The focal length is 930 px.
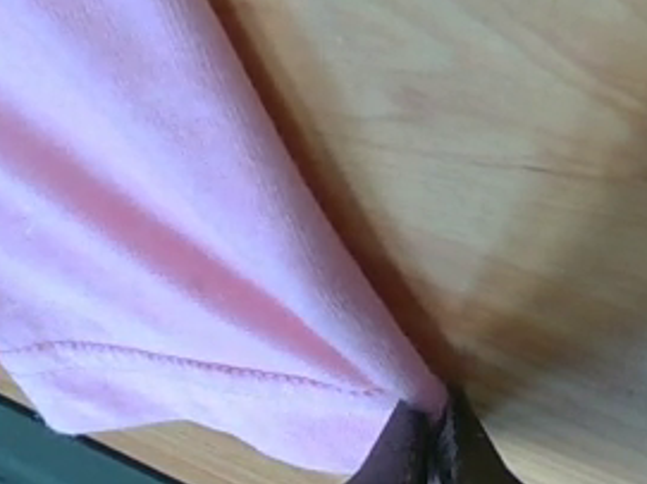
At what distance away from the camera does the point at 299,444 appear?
0.16 metres

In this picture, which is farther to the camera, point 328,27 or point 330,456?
point 330,456

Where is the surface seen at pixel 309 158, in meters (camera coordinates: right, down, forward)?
(-0.001, -0.010, 0.118)

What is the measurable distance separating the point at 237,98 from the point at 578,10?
0.04 m

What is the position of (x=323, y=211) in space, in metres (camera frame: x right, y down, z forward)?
(0.000, -0.004, 0.125)

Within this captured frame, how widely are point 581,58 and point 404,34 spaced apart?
1.9 centimetres

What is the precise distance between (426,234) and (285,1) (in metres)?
0.03

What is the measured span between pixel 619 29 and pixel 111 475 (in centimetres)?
21.8

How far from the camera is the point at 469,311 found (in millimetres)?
125

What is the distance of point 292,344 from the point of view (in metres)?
0.14

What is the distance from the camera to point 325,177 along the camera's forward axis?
0.391 feet

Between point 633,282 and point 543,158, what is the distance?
1.9 cm

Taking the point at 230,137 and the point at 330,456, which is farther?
the point at 330,456

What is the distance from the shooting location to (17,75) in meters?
0.12

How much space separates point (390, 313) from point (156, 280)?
0.112 ft

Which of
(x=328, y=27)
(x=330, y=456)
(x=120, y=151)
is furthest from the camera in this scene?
(x=330, y=456)

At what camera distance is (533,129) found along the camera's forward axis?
95mm

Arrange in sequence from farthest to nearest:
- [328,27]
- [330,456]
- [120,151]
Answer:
[330,456] > [120,151] > [328,27]

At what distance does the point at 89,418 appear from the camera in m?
0.19

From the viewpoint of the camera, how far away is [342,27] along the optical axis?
0.324 ft

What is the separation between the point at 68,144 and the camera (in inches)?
4.97

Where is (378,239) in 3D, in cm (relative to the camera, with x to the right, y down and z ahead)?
(0.8, 0.0, 12.3)
